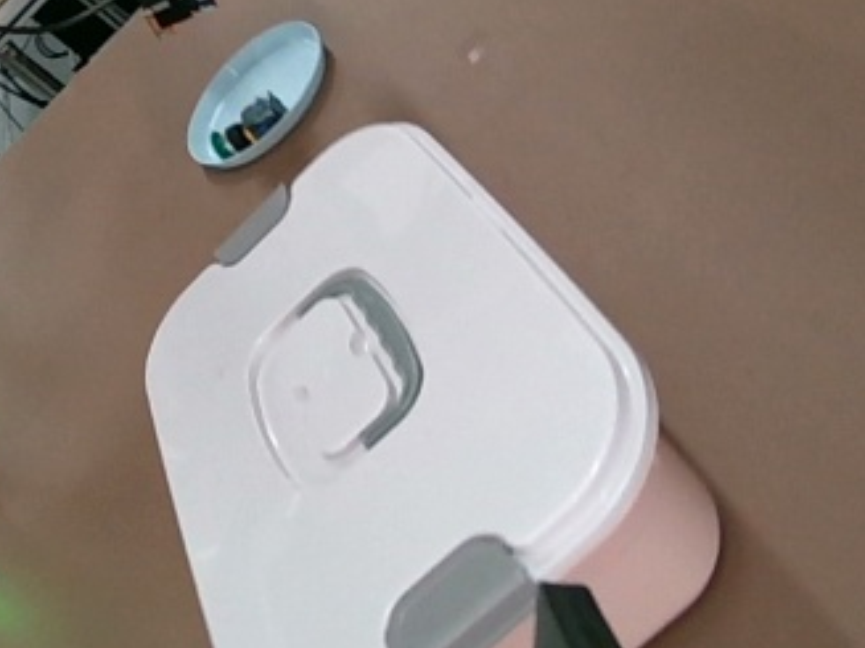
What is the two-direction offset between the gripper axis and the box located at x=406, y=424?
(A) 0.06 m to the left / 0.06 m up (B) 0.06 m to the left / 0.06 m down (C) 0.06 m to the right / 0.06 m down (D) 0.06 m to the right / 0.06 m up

(C)

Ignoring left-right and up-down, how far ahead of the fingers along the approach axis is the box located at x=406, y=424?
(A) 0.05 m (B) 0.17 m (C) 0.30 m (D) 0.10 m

(C)

